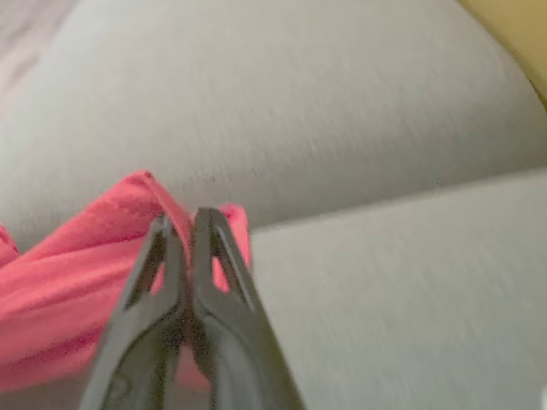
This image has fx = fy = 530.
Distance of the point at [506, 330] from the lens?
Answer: Approximately 22.8 centimeters
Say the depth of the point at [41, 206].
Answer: Approximately 44.3 centimeters
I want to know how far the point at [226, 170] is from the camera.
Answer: Approximately 42.4 centimeters
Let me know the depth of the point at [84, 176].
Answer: Approximately 44.8 centimeters
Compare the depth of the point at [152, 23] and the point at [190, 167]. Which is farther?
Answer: The point at [152, 23]
